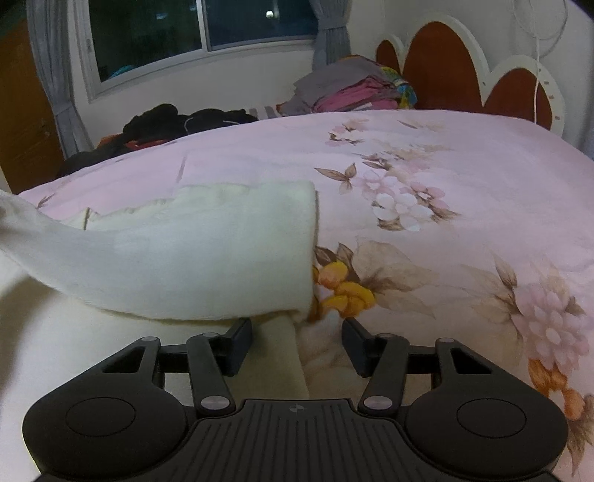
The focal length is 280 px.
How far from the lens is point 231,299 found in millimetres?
174

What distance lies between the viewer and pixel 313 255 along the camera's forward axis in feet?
0.69

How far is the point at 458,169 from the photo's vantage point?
0.991 ft

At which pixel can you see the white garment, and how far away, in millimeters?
[193,256], 203 millimeters

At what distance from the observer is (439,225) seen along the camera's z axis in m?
0.23

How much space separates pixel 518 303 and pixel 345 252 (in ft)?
0.48

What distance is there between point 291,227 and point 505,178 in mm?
305

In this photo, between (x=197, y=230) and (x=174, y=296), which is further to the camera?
(x=197, y=230)

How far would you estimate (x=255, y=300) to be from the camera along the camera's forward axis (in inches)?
6.77

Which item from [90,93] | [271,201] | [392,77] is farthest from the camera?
[90,93]

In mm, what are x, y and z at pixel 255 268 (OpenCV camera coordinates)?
(-29, 9, 191)

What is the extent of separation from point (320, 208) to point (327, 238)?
0.147 feet

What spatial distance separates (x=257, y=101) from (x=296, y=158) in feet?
5.41

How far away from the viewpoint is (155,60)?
135.4cm

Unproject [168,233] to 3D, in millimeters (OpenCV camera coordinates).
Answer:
(-112, -20, 223)

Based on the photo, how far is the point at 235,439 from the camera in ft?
0.15

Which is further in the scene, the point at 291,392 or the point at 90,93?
the point at 90,93

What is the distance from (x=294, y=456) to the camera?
42mm

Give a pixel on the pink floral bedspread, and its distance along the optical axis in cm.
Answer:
[427, 155], 33.0 cm
